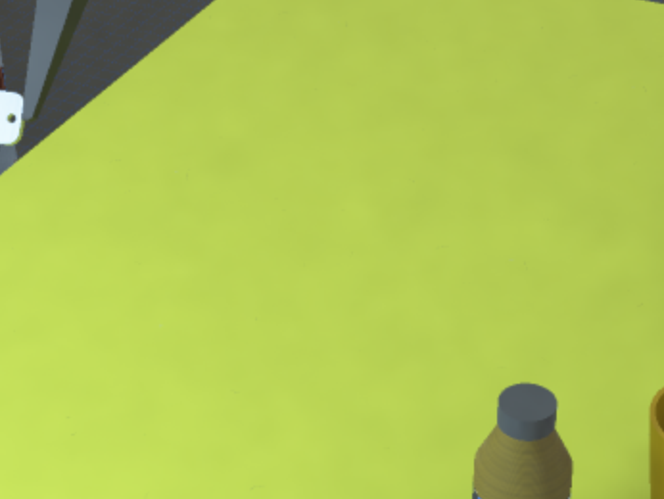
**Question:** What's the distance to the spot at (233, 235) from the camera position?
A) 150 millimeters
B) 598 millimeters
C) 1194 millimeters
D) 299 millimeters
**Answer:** C

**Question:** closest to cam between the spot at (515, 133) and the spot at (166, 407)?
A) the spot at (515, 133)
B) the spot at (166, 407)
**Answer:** B

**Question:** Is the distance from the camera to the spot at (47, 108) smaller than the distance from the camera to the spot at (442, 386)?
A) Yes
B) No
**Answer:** B

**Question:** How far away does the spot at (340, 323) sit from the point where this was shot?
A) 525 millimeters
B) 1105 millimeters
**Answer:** B

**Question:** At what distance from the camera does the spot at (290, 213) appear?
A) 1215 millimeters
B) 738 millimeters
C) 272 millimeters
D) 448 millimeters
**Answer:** A

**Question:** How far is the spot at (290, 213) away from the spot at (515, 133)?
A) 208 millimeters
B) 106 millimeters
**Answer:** A

